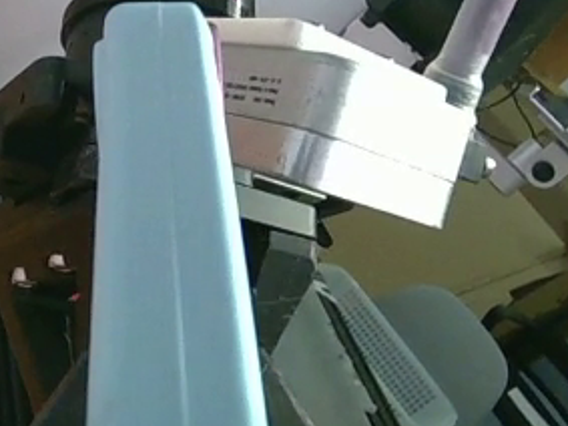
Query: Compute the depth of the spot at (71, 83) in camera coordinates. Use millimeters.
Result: About 173 millimeters.
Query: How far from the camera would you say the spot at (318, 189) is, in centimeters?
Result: The depth is 13.9 centimeters.
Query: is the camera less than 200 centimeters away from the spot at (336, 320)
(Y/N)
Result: Y.
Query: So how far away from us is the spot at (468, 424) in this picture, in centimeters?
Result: It's 159.5 centimeters away.
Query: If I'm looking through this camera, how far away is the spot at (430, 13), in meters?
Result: Roughly 0.477 meters from the viewpoint.
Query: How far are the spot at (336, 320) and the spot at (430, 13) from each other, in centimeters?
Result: About 71.3 centimeters, straight-line.
